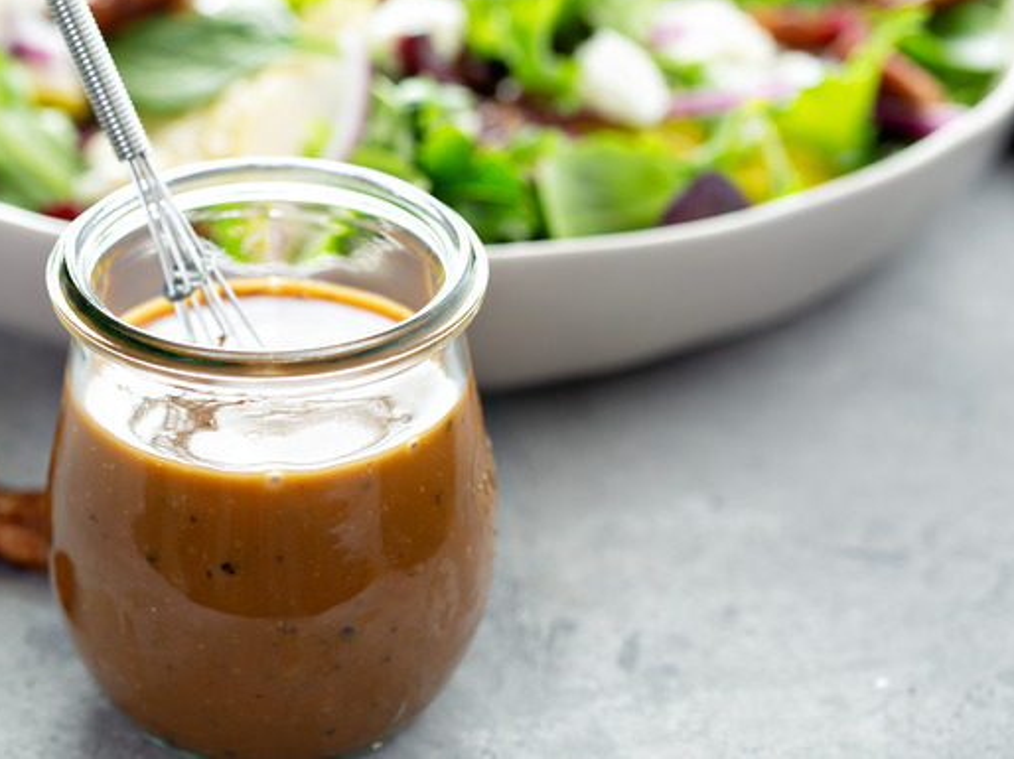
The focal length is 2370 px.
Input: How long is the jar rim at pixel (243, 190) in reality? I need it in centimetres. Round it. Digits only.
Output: 7
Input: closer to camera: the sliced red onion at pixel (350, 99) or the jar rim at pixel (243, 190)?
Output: jar rim
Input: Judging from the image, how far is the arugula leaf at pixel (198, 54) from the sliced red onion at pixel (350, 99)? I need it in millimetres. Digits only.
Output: 36
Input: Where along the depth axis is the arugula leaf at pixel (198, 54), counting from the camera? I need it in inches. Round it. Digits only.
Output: 19
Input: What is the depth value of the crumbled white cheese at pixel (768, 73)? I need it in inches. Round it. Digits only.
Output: 20
